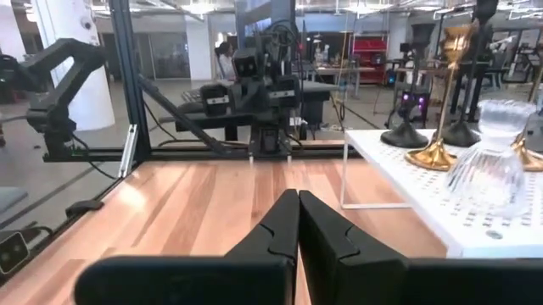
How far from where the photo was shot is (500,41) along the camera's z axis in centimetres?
431.1

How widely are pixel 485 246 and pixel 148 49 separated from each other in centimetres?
494.0

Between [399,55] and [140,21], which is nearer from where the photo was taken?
[140,21]

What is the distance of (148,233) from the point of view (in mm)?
467

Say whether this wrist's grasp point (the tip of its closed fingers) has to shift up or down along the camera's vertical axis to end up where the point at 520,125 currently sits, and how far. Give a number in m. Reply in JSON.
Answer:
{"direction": "up", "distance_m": 0.043}

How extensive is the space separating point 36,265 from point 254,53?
47.2 centimetres

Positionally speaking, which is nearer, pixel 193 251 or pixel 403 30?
pixel 193 251

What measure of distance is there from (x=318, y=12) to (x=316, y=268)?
198.37 inches

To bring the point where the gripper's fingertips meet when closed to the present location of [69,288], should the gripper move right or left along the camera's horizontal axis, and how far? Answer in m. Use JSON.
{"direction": "left", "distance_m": 0.272}

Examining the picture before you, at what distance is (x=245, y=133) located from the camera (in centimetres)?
111.2

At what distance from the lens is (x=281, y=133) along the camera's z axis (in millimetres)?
777

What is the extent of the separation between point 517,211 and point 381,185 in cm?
39.1

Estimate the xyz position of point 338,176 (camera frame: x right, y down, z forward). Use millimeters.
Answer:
(162, 54, 678)

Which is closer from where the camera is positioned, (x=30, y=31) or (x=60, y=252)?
(x=60, y=252)

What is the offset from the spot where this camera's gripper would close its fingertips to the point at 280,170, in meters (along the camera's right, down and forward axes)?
(0.012, 0.023, 0.605)

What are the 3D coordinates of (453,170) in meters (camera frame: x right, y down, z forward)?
(0.186, 0.016, 0.282)

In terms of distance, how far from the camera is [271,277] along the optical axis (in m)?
0.04

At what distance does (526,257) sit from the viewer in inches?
8.03

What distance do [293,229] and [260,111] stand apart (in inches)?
17.85

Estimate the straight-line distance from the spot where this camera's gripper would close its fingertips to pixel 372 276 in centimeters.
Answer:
6.7

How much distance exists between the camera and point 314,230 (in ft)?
0.24

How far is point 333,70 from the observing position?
4722mm

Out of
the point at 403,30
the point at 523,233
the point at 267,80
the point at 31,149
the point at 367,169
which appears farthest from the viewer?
the point at 403,30

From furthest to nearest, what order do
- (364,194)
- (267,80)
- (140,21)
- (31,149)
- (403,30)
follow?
(403,30) → (140,21) → (31,149) → (364,194) → (267,80)

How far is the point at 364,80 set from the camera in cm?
481.2

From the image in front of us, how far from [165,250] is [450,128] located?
48.0cm

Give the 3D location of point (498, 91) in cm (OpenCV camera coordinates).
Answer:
(365.0, -102.5, 443.4)
